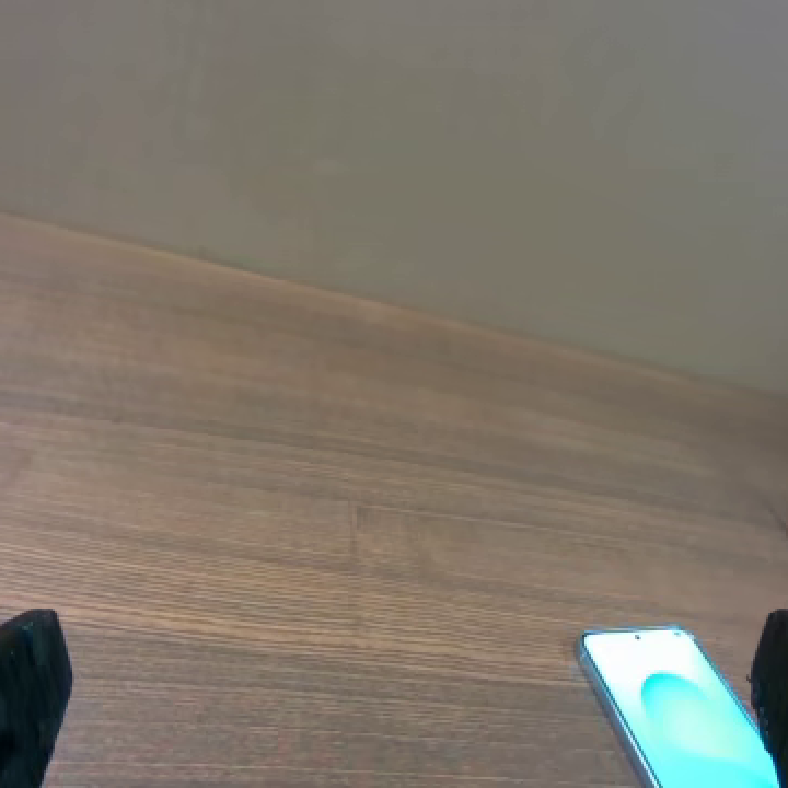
Query: image from the wrist: is it up or down to get on the phone
Result: Down.
Query: How far ahead of the fingertips, in the direction they point, is the phone?
Result: 5.9 inches.
Query: How far to the side of the end effector does the phone lie?
Result: 4.7 inches right.
